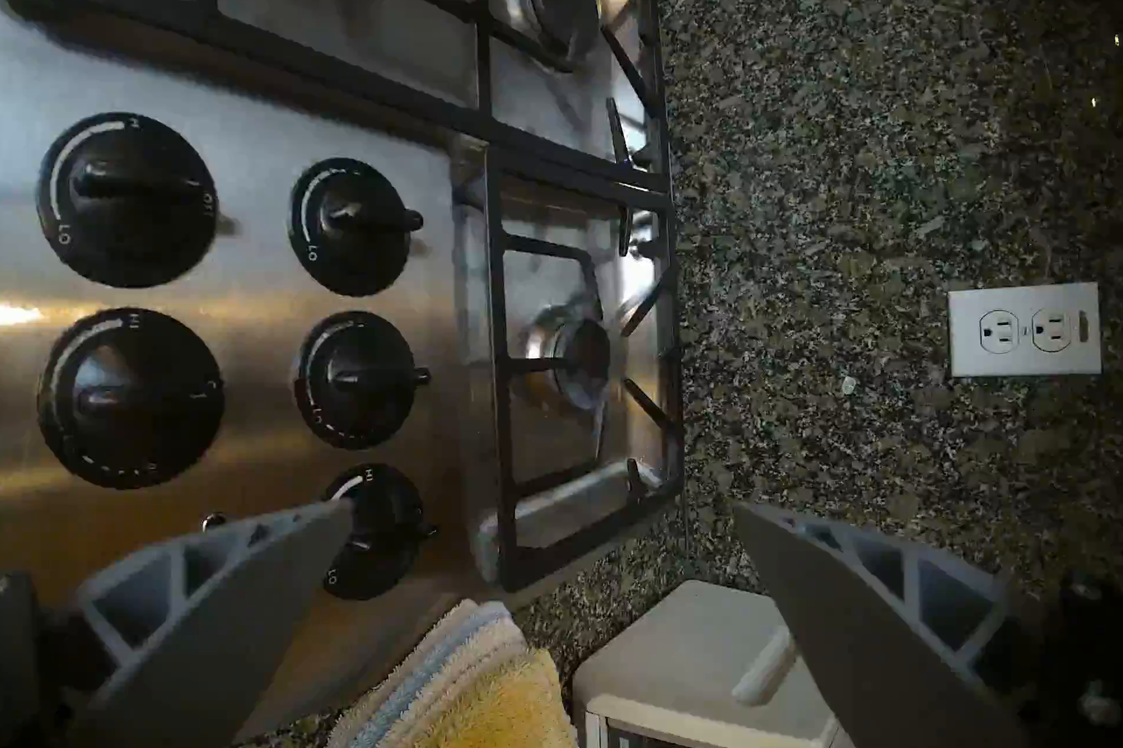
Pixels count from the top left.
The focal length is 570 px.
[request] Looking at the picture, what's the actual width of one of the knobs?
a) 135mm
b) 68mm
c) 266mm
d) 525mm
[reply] b
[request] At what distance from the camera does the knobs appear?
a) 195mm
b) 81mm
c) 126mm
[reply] a
